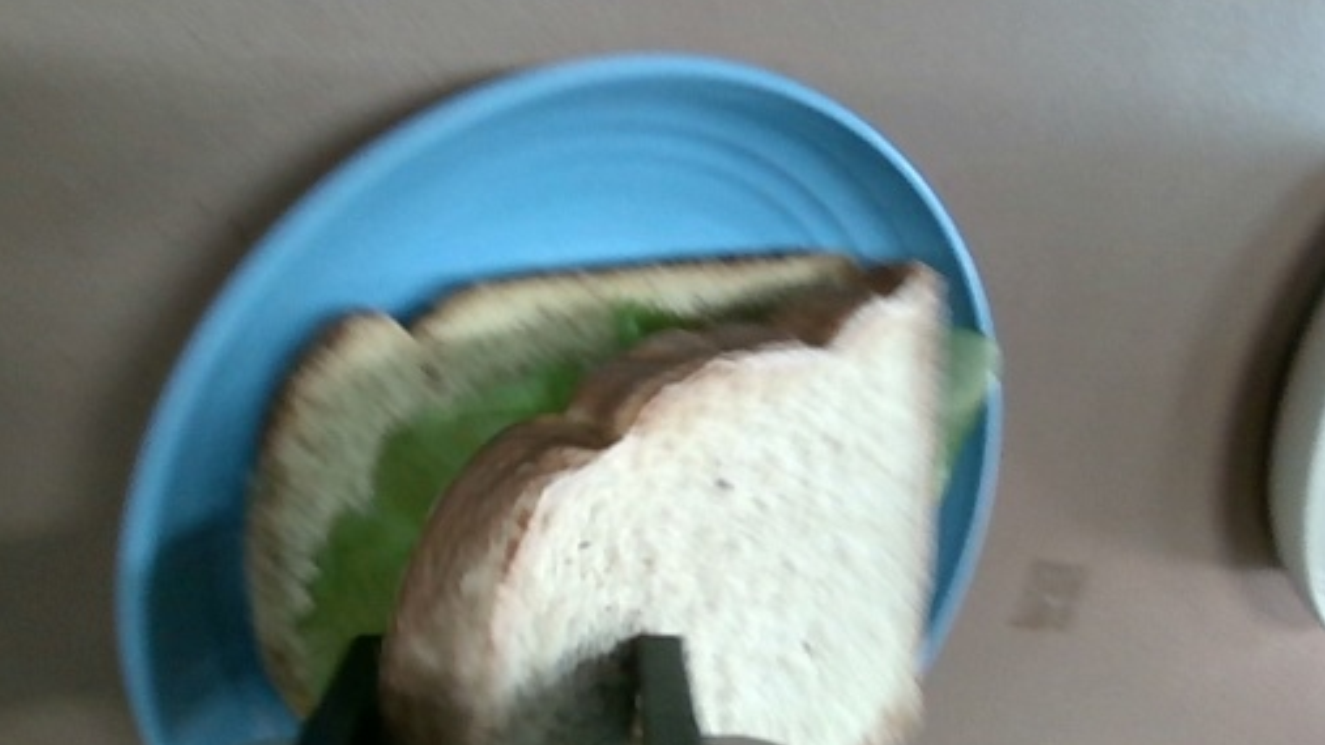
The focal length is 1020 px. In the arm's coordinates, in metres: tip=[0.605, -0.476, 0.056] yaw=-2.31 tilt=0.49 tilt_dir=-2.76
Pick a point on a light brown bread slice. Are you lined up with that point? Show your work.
Light brown bread slice: at (725, 495)
Spot straight below the gripper: (522, 692)
Offset right in the picture ~ 0.035 m
Offset up in the picture ~ 0.030 m
Picture right, in the arm's axes = (cos(yaw), sin(yaw)) = (cos(-2.31), sin(-2.31)) = (-0.674, -0.739)
Picture up, in the arm's axes = (-sin(yaw), cos(yaw)) = (0.739, -0.674)
Move = offset right * picture right + offset up * picture up = 0.035 * (-0.674, -0.739) + 0.030 * (0.739, -0.674) = (-0.001, -0.046) m
Target = tip + move = (0.605, -0.476) + (-0.001, -0.046) = (0.604, -0.522) m
Distance to move = sqrt((-0.001)**2 + (-0.046)**2) = 0.046 m
Lined up (within 0.02 m)? 0.046 >= 0.02, so no
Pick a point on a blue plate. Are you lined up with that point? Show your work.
Blue plate: at (633, 155)
Spot straight below the gripper: (522, 692)
Offset right in the picture ~ 0.051 m
Offset up in the picture ~ 0.076 m
Picture right, in the arm's axes = (cos(yaw), sin(yaw)) = (cos(-2.31), sin(-2.31)) = (-0.674, -0.739)
Picture up, in the arm's axes = (-sin(yaw), cos(yaw)) = (0.739, -0.674)
Move = offset right * picture right + offset up * picture up = 0.051 * (-0.674, -0.739) + 0.076 * (0.739, -0.674) = (0.022, -0.089) m
Target = tip + move = (0.605, -0.476) + (0.022, -0.089) = (0.627, -0.565) m
Distance to move = sqrt(0.022**2 + (-0.089)**2) = 0.092 m
Lined up (within 0.02 m)? 0.092 >= 0.02, so no
